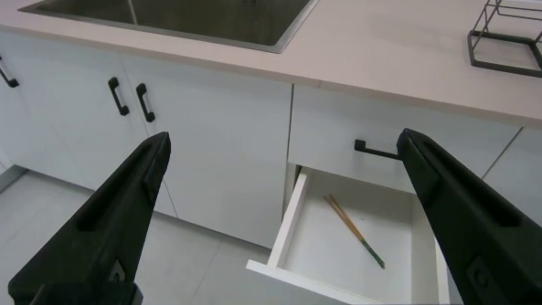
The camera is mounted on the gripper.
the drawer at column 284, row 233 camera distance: 61.1 cm.
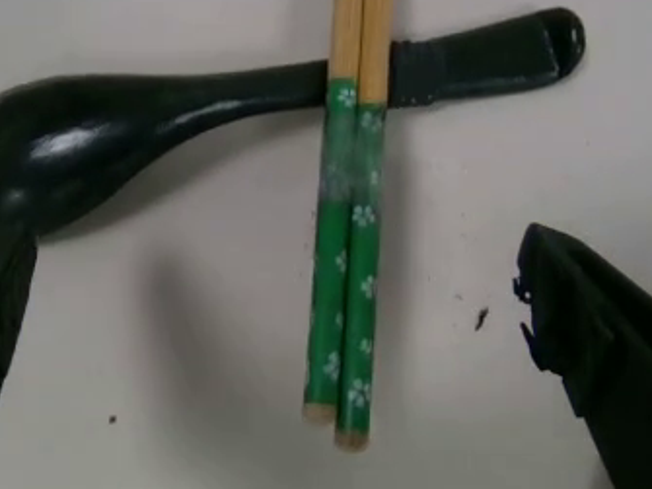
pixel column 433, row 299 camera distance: 16.3 cm.
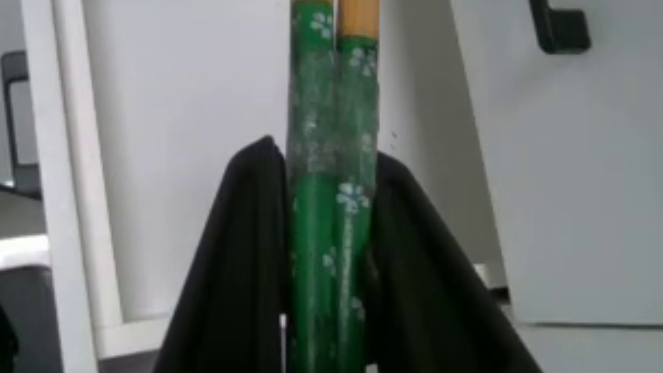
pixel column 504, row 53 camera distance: 42.8 cm.
